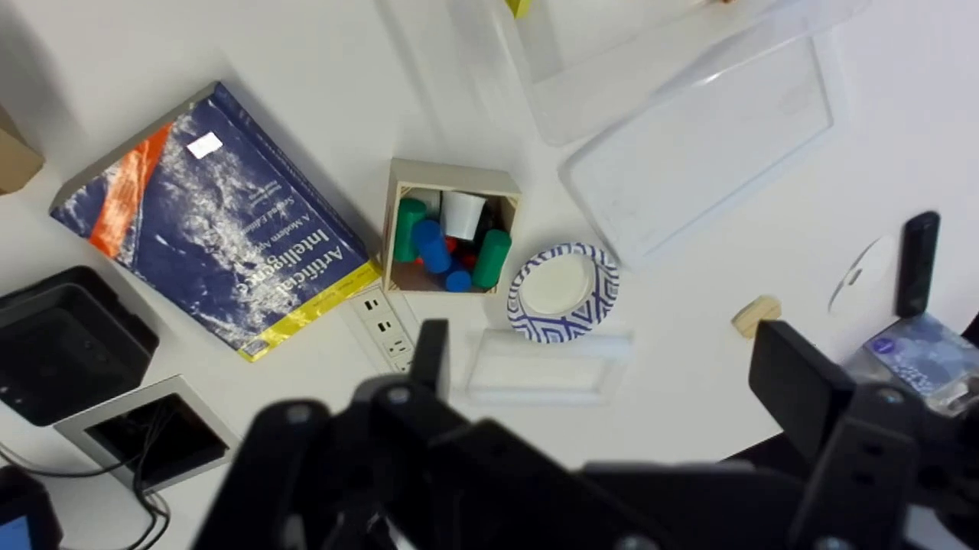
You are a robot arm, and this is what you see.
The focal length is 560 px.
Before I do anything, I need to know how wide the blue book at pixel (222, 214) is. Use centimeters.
Roughly 24.0 cm.
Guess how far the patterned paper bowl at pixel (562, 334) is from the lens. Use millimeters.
Roughly 770 mm.
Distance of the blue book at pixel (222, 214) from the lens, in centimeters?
Roughly 53.5 cm.
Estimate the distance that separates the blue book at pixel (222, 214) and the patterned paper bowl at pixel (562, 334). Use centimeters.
Roughly 44.6 cm.
